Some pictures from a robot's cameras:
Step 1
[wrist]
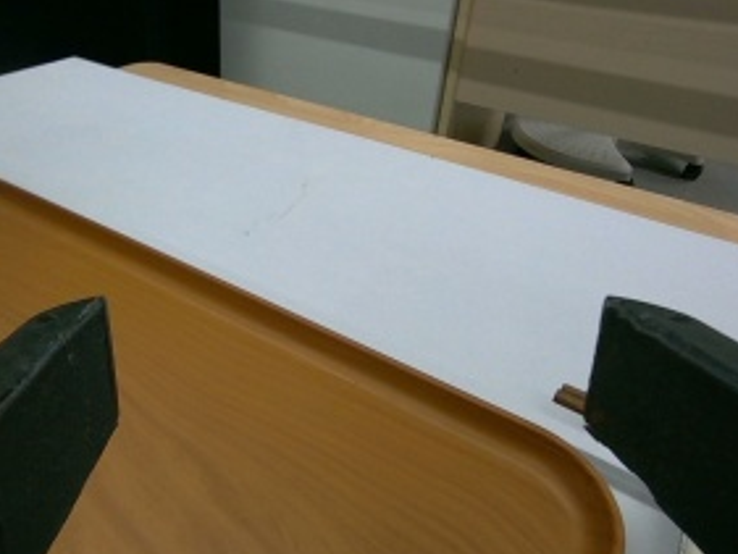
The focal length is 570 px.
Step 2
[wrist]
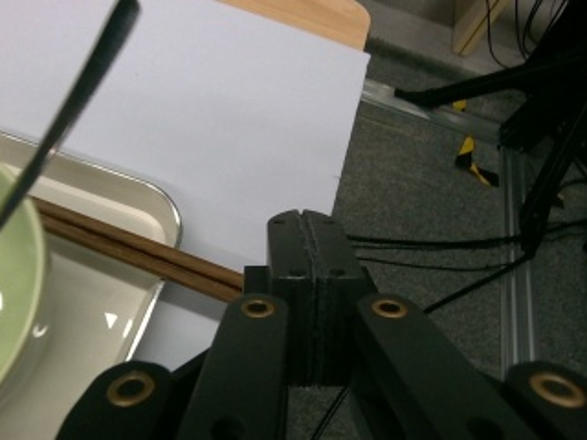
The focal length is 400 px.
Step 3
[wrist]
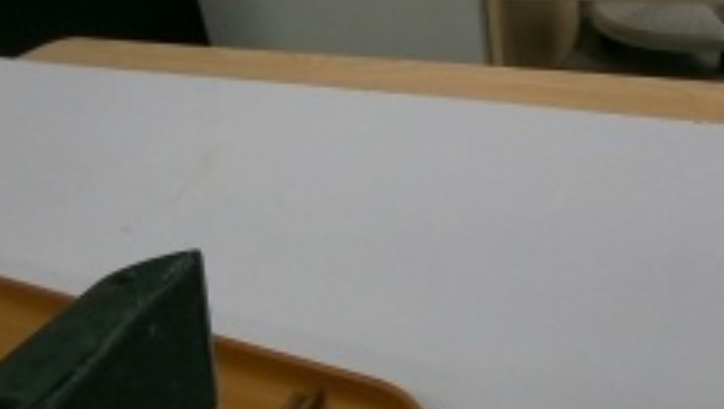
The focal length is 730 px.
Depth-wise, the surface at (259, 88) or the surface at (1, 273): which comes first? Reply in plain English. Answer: In this photo, of the surface at (259, 88) and the surface at (1, 273), the one closer to the camera is the surface at (1, 273).
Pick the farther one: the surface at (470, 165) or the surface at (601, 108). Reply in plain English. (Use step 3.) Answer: Out of the surface at (470, 165) and the surface at (601, 108), the one further from the camera is the surface at (601, 108).
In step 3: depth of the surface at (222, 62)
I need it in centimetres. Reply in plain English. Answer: From the lens, the surface at (222, 62) is about 60.0 cm away.
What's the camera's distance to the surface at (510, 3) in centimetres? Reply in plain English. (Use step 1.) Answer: The surface at (510, 3) is at a depth of 128.8 cm.
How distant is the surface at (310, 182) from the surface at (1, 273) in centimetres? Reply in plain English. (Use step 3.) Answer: The distance separating the surface at (1, 273) and the surface at (310, 182) is roughly 14.5 cm.
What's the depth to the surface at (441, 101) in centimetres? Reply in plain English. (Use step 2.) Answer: From where the picture was taken, the surface at (441, 101) is about 115.4 cm away.
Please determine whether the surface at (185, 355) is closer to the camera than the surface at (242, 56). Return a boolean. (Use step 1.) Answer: true
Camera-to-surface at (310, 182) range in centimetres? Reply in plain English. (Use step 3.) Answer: The range from the camera to the surface at (310, 182) is 37.6 cm.
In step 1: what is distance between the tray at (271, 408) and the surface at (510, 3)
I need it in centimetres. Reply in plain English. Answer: The Euclidean distance from the tray at (271, 408) to the surface at (510, 3) measures 129.8 cm.
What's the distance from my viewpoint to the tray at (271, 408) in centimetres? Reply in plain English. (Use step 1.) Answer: As far as I can tell, the tray at (271, 408) is 21.0 cm from the camera.
